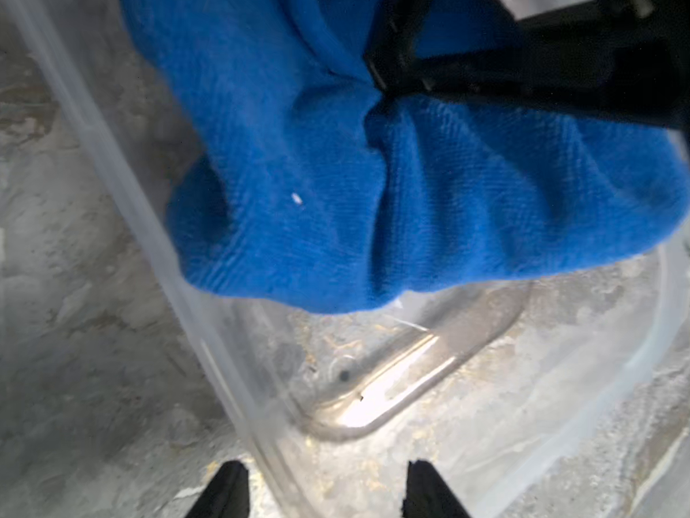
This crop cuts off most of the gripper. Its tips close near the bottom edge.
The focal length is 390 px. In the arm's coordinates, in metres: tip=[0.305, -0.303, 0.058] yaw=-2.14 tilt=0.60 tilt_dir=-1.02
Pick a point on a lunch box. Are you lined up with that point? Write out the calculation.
Lunch box: at (360, 412)
Spot straight below the gripper: (294, 426)
Gap right in the picture ≈ 0.026 m
Gap up in the picture ≈ 0.002 m
Picture right, in the arm's axes = (cos(yaw), sin(yaw)) = (cos(-2.14), sin(-2.14)) = (-0.539, -0.842)
Picture up, in the arm's axes = (-sin(yaw), cos(yaw)) = (0.842, -0.539)
Move = gap right · picture right + gap up · picture up = 0.026 · (-0.539, -0.842) + 0.002 · (0.842, -0.539) = (-0.012, -0.023) m
Goal = tip + move = (0.305, -0.303) + (-0.012, -0.023) = (0.293, -0.326) m
Length of the move = √((-0.012)² + (-0.023)²) = 0.026 m
Lined up (within 0.02 m)? 0.026 ≥ 0.02, so no
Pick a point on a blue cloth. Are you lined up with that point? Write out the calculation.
Blue cloth: at (323, 209)
Spot straight below the gripper: (294, 426)
Gap right in the picture ≈ -0.002 m
Gap up in the picture ≈ 0.065 m
Picture right, in the arm's axes = (cos(yaw), sin(yaw)) = (cos(-2.14), sin(-2.14)) = (-0.539, -0.842)
Picture up, in the arm's axes = (-sin(yaw), cos(yaw)) = (0.842, -0.539)
Move = gap right · picture right + gap up · picture up = -0.002 · (-0.539, -0.842) + 0.065 · (0.842, -0.539) = (0.056, -0.033) m
Goal = tip + move = (0.305, -0.303) + (0.056, -0.033) = (0.361, -0.336) m
Length of the move = √(0.056² + (-0.033)²) = 0.065 m
Lined up (within 0.02 m)? 0.065 ≥ 0.02, so no
